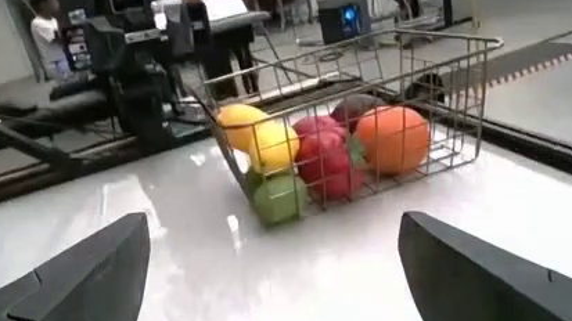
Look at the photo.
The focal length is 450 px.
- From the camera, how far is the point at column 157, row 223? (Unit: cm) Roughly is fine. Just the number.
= 53
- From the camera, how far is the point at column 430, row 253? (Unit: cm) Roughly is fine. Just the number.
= 10
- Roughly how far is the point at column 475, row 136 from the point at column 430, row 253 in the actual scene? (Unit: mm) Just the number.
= 536
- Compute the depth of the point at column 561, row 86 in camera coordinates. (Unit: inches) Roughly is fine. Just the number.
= 120
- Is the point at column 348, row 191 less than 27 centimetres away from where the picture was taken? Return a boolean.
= false
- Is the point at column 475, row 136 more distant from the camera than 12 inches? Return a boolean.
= true
